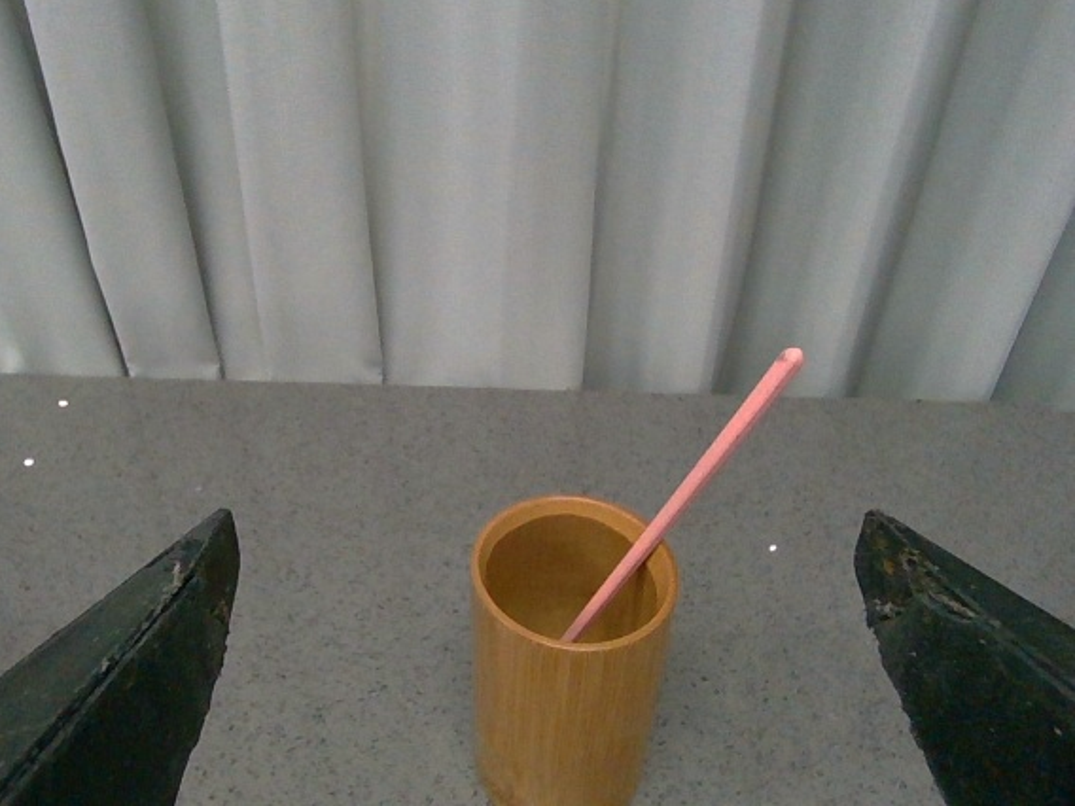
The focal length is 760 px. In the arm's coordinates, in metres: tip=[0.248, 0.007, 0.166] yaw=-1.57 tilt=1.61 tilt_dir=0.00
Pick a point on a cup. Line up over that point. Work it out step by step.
Cup: at (564, 710)
Where the gripper would land: below the picture
Gap right in the picture ~ 0.022 m
Gap up in the picture ~ 0.112 m
Picture right, in the arm's axes = (cos(yaw), sin(yaw)) = (cos(-1.57), sin(-1.57)) = (0.001, -1.000)
Picture up, in the arm's axes = (-sin(yaw), cos(yaw)) = (1.000, 0.001)
Move = gap right * picture right + gap up * picture up = 0.022 * (0.001, -1.000) + 0.112 * (1.000, 0.001) = (0.112, -0.022) m
Target = tip + move = (0.248, 0.007) + (0.112, -0.022) = (0.360, -0.015) m
Distance to move = sqrt(0.112**2 + (-0.022)**2) = 0.114 m
Already lined up (within 0.02 m)? 0.114 >= 0.02, so no
